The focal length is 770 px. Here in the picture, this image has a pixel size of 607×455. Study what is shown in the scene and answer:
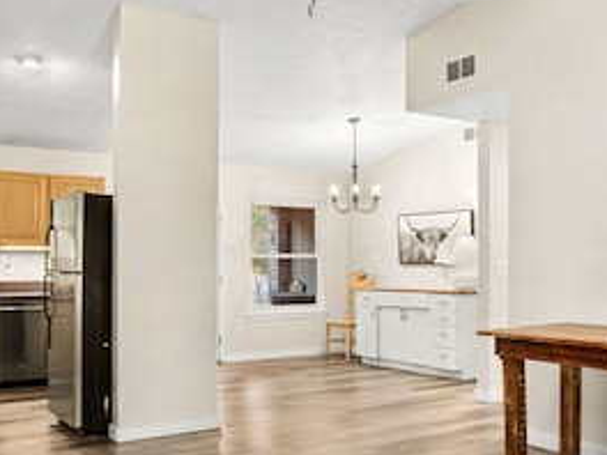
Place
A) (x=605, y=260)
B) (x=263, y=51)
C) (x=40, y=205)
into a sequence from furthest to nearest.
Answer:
1. (x=40, y=205)
2. (x=263, y=51)
3. (x=605, y=260)

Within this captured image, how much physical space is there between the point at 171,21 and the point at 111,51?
0.67 meters

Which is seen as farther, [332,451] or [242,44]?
[242,44]

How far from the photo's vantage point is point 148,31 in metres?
4.87

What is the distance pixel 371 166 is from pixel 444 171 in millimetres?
1234

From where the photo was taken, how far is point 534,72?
177 inches

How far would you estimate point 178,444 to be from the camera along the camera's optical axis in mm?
4595

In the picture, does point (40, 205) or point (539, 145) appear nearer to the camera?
point (539, 145)

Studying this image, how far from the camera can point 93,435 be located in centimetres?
484

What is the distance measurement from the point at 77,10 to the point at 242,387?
11.6 ft

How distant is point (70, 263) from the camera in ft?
16.5

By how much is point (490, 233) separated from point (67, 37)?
344cm

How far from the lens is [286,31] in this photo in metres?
5.41

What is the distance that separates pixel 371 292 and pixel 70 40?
4.25 m

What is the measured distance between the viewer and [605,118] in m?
4.12

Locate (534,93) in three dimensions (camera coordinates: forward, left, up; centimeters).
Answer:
(451, -135, 78)

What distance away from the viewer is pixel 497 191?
620 cm

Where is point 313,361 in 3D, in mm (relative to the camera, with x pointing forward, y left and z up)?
(8600, -122, -1524)

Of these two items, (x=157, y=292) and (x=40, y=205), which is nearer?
(x=157, y=292)

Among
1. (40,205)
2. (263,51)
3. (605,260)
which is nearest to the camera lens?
(605,260)

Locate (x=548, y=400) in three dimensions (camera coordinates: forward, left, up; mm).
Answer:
(4415, -1436, -1020)

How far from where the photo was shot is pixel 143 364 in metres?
4.80

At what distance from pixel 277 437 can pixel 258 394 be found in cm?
168
